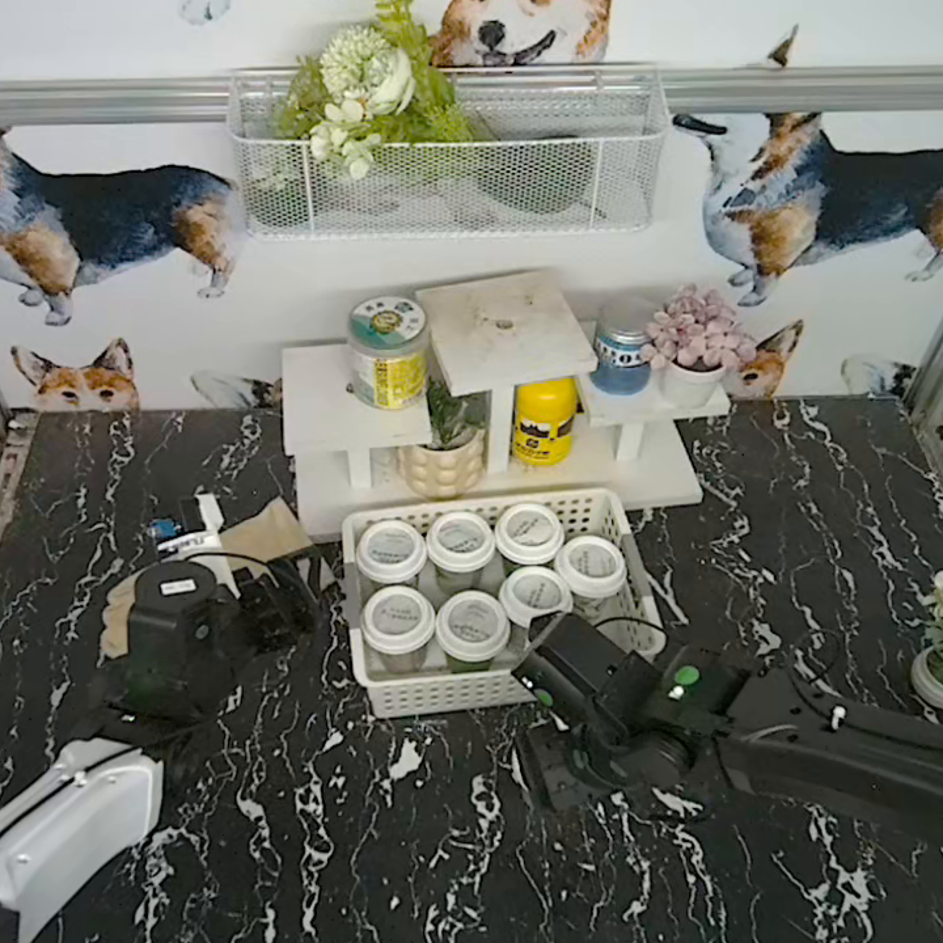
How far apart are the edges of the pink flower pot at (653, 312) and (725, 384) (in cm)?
9.9
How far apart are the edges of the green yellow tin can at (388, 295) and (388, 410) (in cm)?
11.6
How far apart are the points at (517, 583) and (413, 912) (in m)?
0.319
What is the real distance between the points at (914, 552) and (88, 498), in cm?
95.2
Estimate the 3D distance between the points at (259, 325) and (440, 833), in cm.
62.1
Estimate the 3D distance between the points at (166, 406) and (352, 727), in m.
0.522
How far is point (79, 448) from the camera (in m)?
1.213
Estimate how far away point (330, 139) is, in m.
0.819
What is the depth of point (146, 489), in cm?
116.9
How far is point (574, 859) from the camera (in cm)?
88.0
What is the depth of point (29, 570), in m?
1.096
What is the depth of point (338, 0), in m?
0.894
